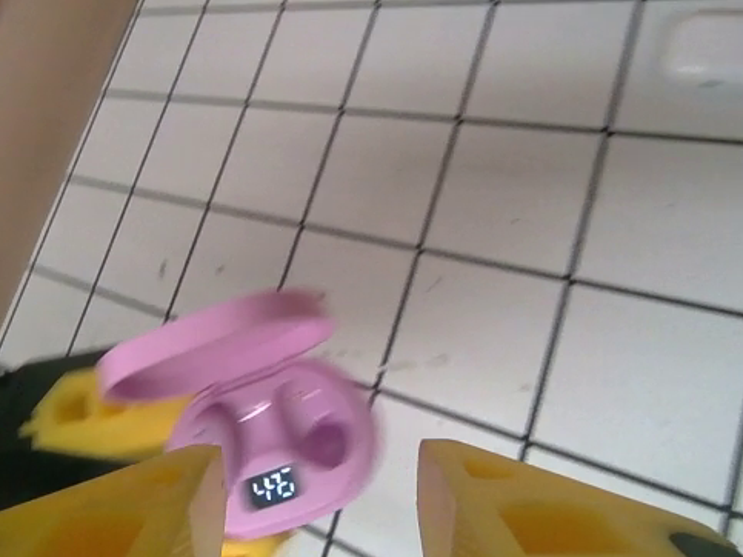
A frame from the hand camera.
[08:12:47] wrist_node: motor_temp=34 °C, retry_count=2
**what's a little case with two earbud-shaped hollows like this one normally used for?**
storing and charging wireless earbuds

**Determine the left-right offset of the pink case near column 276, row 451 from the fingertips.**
About 10 millimeters left, I think.

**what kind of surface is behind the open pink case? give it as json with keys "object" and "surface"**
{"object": "open pink case", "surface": "white surface with a dark grid of lines"}

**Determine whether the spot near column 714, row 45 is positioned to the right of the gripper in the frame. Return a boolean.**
true

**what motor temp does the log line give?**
34 °C

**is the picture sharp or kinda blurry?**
it's kinda blurry, with soft edges on most things.

